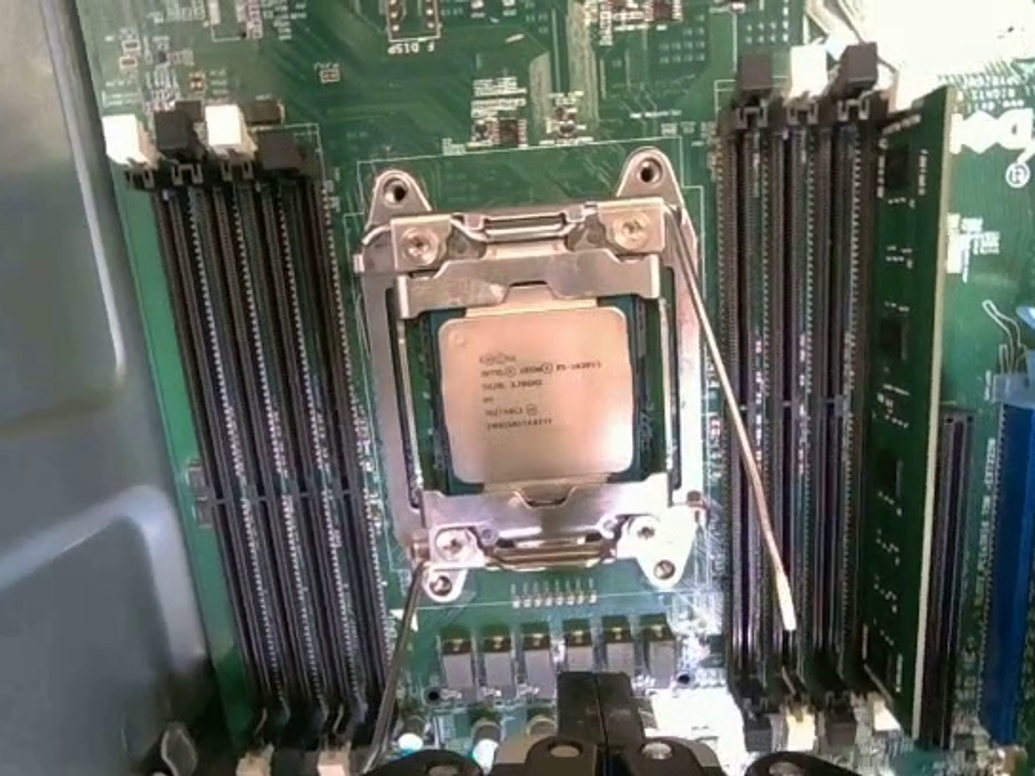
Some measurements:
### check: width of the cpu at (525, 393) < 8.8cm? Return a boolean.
True

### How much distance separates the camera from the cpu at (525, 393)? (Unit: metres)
0.170m or so.

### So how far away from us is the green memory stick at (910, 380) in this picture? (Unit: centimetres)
I'd estimate 15.2cm.

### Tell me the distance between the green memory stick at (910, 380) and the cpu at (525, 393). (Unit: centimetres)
I get 8.1cm.

